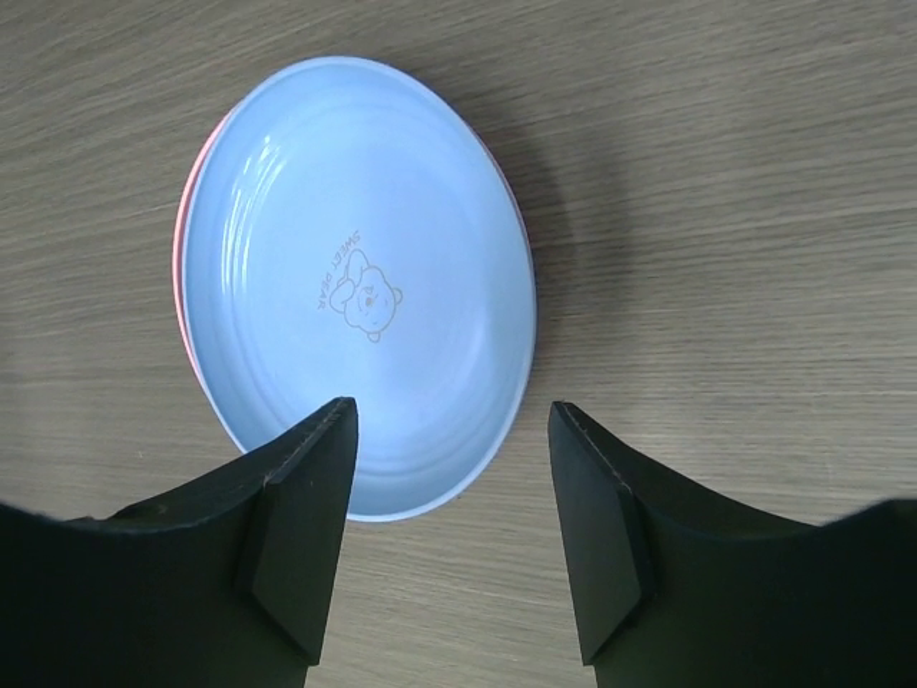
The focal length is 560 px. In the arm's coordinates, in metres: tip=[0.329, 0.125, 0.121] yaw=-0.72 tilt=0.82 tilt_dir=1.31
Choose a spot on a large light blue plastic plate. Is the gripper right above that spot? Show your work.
Large light blue plastic plate: pixel (358, 258)
Where the gripper would land: (529, 367)
Gap right in the picture ≈ -0.092 m
Gap up in the picture ≈ 0.039 m
Picture right, in the arm's axes = (cos(yaw), sin(yaw)) = (cos(-0.72), sin(-0.72)) = (0.752, -0.659)
Picture up, in the arm's axes = (-sin(yaw), cos(yaw)) = (0.659, 0.752)
Move = gap right × picture right + gap up × picture up = -0.092 × (0.752, -0.659) + 0.039 × (0.659, 0.752) = (-0.043, 0.090) m
New position = tip + move = (0.329, 0.125) + (-0.043, 0.090) = (0.286, 0.215) m
Length of the move = √((-0.043)² + 0.090²) = 0.100 m
Lined up (within 0.02 m)? 0.100 ≥ 0.02, so no
